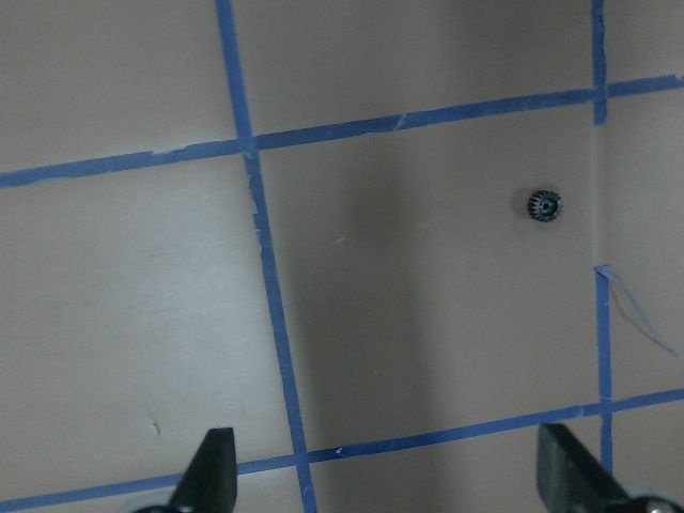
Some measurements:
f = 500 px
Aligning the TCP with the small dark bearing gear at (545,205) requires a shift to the right.
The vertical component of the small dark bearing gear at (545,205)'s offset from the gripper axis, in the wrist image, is 2.9 inches up.
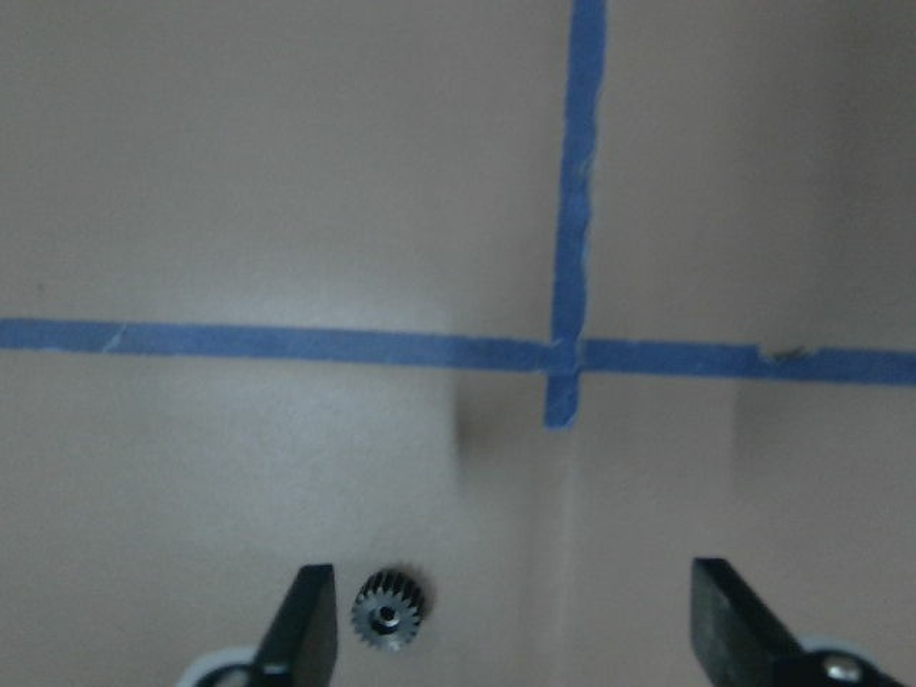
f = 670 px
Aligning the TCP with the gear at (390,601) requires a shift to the left.
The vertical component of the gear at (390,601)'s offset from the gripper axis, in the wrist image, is 1.0 inches down.
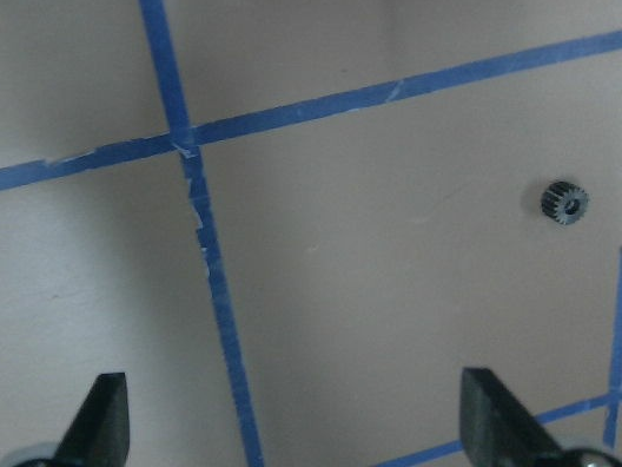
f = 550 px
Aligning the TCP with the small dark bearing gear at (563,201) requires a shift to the right.
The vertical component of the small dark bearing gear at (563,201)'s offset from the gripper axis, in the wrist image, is 1.3 inches up.
